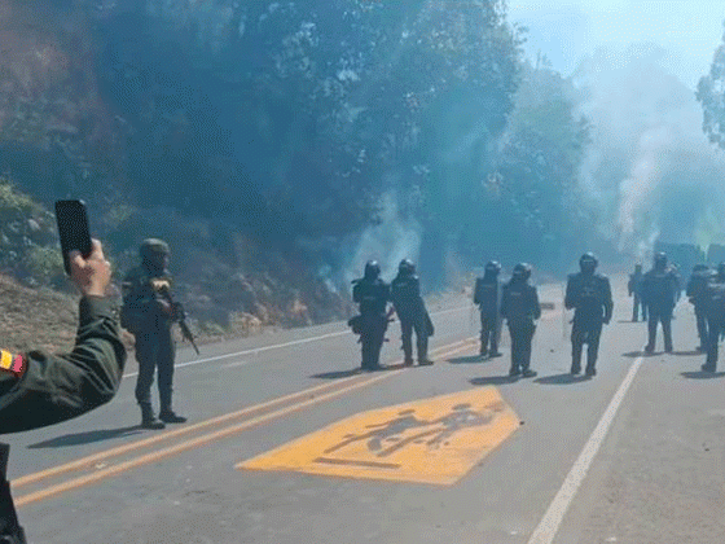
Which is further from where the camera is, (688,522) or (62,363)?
(688,522)

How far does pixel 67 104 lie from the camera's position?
27240 millimetres

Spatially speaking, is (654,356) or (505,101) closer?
(654,356)

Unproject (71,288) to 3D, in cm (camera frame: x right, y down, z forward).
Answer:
(-673, 37, 2056)

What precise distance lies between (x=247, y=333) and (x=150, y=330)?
44.9 feet

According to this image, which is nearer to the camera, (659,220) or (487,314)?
(487,314)

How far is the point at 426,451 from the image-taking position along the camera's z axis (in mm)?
7971

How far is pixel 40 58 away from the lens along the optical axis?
90.8 feet

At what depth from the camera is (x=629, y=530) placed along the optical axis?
18.6 feet

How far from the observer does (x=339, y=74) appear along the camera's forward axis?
3027 centimetres

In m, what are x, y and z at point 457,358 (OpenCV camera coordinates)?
(1.71, 1.55, 16.06)

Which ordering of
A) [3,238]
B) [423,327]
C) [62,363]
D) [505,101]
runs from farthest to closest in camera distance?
[505,101] → [3,238] → [423,327] → [62,363]

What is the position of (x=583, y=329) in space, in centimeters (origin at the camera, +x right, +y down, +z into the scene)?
(338, 88, 1373)

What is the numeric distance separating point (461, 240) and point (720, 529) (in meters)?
45.5

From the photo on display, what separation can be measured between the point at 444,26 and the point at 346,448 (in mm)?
31288

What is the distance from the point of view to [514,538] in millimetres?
5503

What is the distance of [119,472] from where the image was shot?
7.05m

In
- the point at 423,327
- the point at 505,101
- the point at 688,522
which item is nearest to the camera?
the point at 688,522

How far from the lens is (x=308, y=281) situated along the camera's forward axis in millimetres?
29554

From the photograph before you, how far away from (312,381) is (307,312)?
48.7ft

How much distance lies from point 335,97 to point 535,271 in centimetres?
3074

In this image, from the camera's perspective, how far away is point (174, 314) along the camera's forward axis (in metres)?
9.14

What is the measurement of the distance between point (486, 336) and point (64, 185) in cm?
1338
